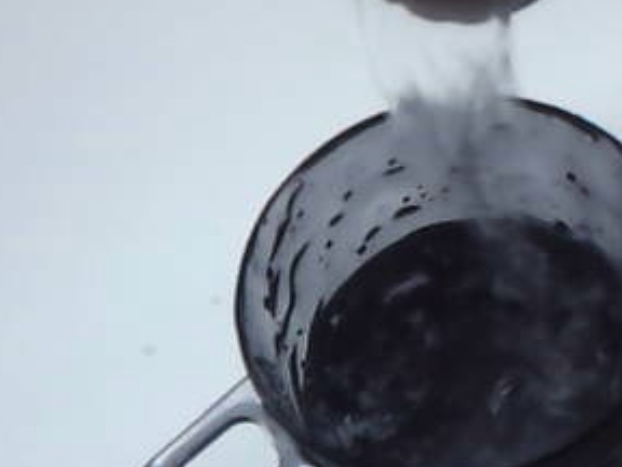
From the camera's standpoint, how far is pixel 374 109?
315mm

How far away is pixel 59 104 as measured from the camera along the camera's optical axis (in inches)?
13.77

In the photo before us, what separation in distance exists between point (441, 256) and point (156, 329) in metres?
0.116

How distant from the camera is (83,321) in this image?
0.297m

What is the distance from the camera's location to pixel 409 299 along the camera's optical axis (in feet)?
0.644

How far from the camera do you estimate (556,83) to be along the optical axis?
302mm

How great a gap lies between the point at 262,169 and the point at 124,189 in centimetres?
4.5

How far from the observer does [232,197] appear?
0.309 meters

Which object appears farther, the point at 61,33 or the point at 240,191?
the point at 61,33

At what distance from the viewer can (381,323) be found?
0.195 meters

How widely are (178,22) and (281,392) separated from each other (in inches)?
8.52

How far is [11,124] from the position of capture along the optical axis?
1.151 ft

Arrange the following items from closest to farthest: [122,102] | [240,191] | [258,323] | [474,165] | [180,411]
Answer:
[258,323]
[474,165]
[180,411]
[240,191]
[122,102]

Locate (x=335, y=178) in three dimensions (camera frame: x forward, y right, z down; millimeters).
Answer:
(186, 5, -10)

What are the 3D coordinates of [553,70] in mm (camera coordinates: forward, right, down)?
(305, 76, -51)

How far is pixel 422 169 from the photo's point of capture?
193mm

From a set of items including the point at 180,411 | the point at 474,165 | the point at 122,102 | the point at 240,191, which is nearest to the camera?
the point at 474,165

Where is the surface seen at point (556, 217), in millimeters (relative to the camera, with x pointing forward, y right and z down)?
(194, 49, -4)

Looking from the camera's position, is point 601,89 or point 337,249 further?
point 601,89

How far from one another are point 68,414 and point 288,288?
12.2cm

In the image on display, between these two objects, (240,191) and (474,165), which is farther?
(240,191)

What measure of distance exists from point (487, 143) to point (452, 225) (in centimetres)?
2.4

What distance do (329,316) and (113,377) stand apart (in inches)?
4.25
